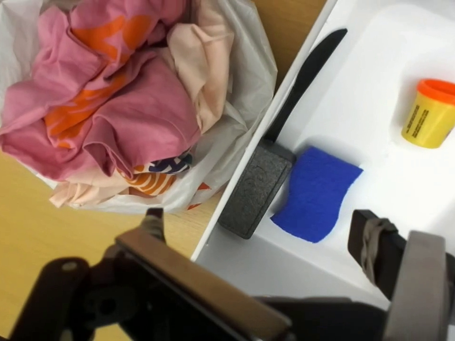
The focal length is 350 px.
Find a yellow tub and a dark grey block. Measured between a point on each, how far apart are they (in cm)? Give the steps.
Yellow tub: pixel (430, 120), depth ≈ 33.7 cm
Dark grey block: pixel (257, 189), depth ≈ 42.4 cm
Gap across the image ≈ 16.7 cm
Depth gap = 42.4 - 33.7 = 8.7 cm
Straight-line distance = √(gap across the image² + depth gap²) = √(16.7² + 8.7²) = 18.8 cm
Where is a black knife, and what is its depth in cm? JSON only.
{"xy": [307, 78], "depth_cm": 39.0}
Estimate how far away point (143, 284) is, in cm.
10.2
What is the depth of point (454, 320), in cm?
8.0
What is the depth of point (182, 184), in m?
0.355
